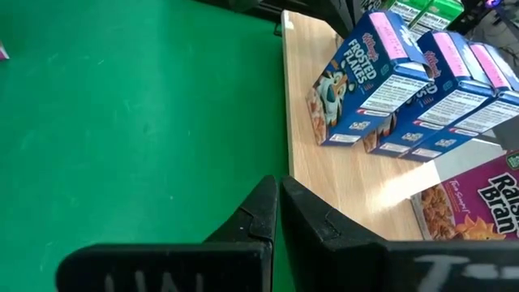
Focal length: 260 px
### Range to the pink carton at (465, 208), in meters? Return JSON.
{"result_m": 0.233}

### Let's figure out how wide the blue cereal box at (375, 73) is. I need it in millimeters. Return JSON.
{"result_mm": 79}

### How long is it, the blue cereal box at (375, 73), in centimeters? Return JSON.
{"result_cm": 12.4}

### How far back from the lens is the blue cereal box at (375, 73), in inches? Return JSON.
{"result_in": 8.4}

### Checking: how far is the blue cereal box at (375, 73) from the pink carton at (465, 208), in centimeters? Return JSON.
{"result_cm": 14.7}

